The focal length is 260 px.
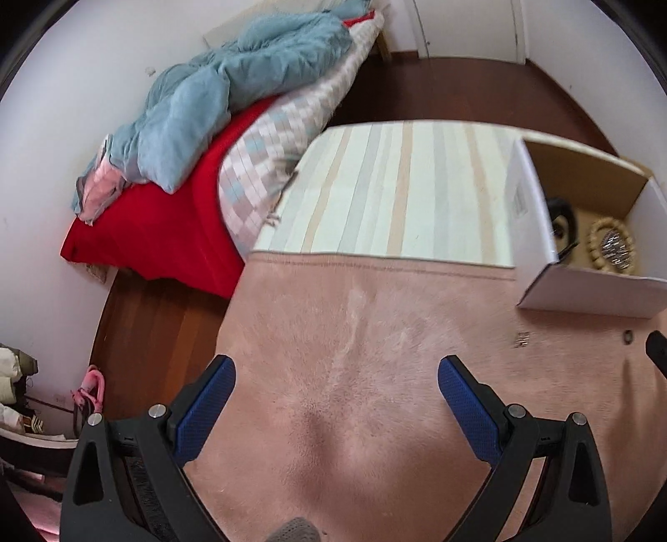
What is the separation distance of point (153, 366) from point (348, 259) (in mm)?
1085

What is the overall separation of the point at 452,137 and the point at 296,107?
0.310 meters

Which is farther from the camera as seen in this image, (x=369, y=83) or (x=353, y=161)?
(x=369, y=83)

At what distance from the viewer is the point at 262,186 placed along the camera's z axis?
32.9 cm

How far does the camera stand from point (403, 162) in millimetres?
259

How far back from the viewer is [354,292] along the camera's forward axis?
210mm

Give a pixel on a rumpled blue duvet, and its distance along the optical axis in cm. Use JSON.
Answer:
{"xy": [217, 96], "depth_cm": 29.7}

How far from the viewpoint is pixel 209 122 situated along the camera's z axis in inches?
11.88

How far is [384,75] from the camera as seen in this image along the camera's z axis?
4.346 feet

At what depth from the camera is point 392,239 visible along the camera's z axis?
22.0 centimetres

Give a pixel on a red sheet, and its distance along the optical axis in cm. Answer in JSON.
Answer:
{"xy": [166, 225], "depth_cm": 40.3}

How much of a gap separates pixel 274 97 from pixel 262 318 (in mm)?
460

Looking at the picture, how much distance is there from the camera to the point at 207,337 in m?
0.812

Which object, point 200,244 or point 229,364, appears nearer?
point 229,364

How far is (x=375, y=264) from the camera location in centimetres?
21.5

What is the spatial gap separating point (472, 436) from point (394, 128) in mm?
347

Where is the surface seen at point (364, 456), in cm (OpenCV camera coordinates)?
(2.1, 12.3, 15.1)

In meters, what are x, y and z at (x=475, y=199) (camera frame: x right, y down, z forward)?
(0.135, -0.080, 0.210)

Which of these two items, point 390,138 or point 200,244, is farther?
point 200,244
